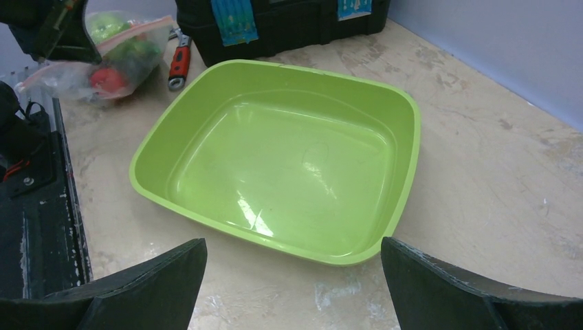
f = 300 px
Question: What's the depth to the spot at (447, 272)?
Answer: 9.4 cm.

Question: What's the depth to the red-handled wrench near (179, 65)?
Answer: 62.1 cm.

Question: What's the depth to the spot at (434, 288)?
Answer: 8.9 cm.

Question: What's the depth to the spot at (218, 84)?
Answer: 51.3 cm.

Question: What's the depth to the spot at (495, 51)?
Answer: 51.6 cm.

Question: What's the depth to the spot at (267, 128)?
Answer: 51.2 cm.

